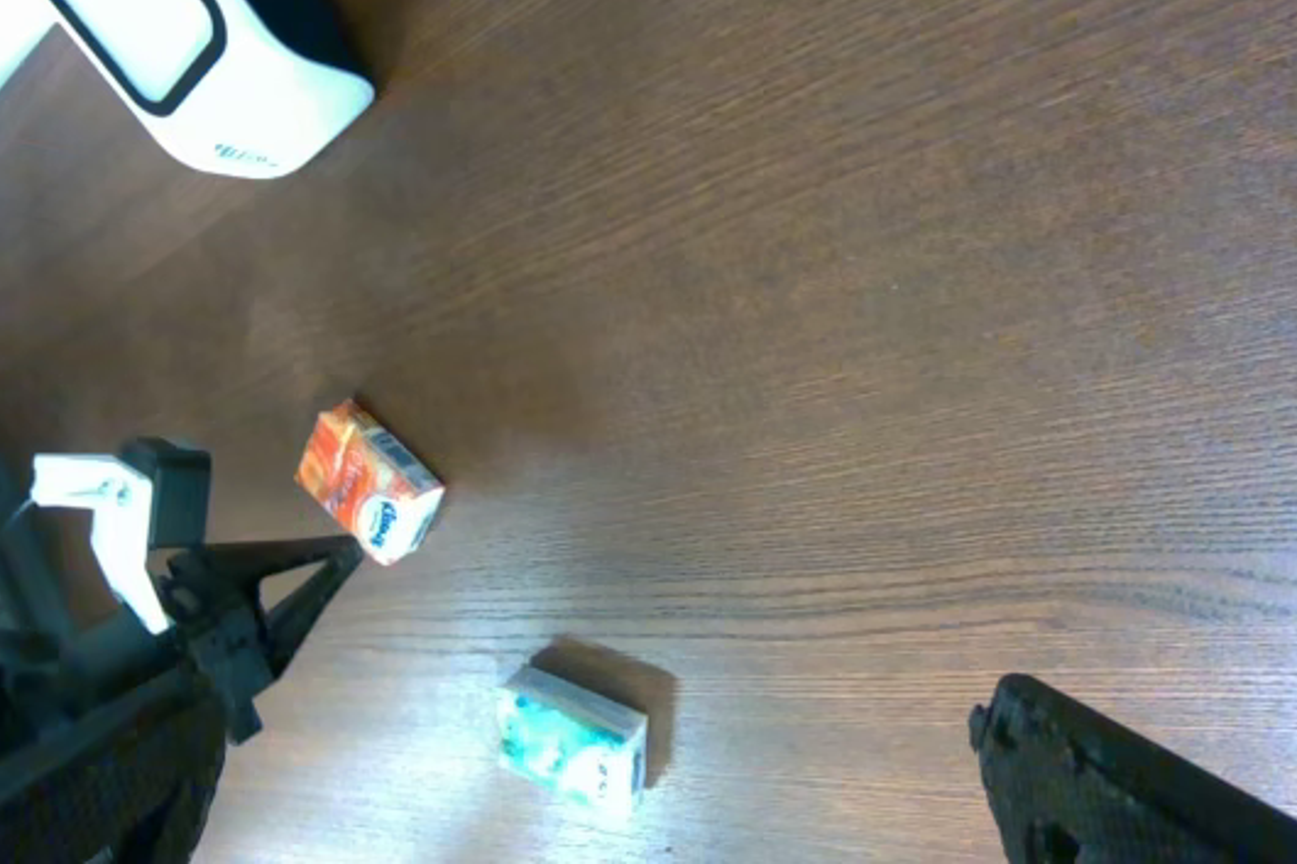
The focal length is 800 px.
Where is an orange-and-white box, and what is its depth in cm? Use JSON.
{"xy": [370, 483], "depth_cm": 40.3}
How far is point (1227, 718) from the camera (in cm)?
25.7
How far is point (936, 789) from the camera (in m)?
0.32
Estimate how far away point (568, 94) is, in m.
0.31
